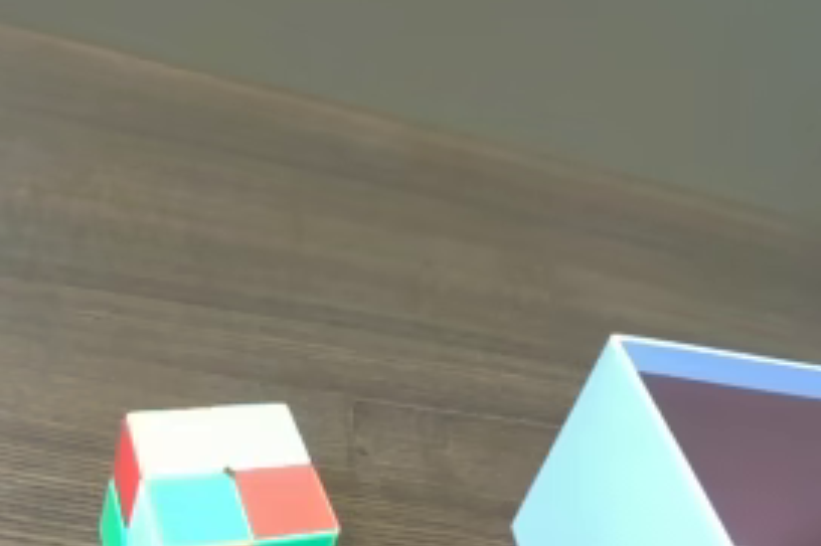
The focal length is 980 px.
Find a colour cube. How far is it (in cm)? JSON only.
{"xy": [218, 523], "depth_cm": 25.2}
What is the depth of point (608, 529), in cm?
28.5
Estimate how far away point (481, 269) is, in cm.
50.4
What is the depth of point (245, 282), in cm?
42.9
